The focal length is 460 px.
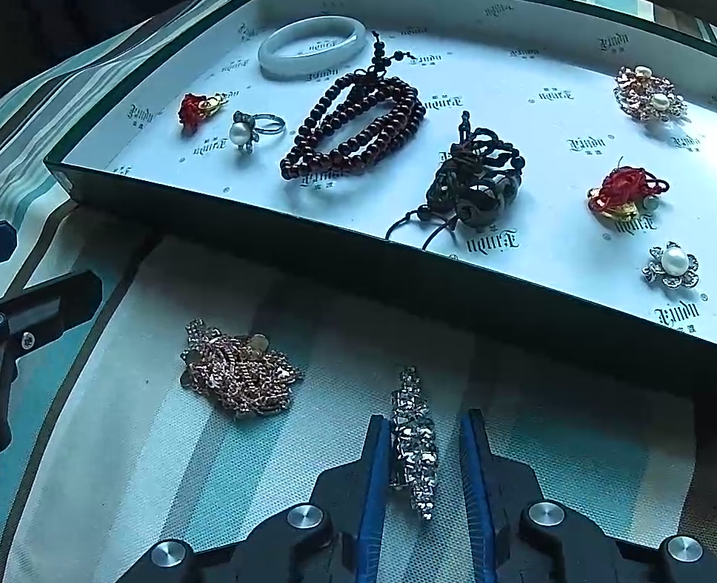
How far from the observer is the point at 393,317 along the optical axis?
149mm

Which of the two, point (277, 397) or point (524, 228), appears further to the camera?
point (524, 228)

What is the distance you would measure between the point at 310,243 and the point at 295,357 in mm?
37

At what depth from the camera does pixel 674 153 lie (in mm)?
173

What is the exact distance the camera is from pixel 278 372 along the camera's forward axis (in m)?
0.14

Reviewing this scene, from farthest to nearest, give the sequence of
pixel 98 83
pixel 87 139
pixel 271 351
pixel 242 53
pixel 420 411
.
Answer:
pixel 98 83 > pixel 242 53 > pixel 87 139 > pixel 271 351 > pixel 420 411

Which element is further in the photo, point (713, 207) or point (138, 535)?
point (713, 207)

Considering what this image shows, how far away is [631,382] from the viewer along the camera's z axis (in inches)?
4.73

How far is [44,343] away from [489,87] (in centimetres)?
22.7

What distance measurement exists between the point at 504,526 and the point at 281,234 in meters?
0.10

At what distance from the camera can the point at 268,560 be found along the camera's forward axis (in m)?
0.06

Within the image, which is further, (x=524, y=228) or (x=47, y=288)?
(x=524, y=228)

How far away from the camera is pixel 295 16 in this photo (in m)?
0.30

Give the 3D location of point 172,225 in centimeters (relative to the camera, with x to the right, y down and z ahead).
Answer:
(-8.0, -2.8, 18.0)

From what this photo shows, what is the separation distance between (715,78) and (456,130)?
0.555 feet

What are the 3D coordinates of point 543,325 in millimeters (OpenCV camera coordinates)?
(51, 9, 118)

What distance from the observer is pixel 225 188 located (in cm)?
19.9

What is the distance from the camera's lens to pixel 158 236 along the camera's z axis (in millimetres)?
191

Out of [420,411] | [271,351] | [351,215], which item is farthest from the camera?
[351,215]

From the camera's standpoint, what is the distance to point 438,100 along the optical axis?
0.698ft

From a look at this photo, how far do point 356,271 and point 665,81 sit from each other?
0.618 feet

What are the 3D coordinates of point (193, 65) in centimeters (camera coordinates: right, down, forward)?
(-11.6, -15.1, 26.6)

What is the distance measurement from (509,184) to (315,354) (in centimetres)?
9.2
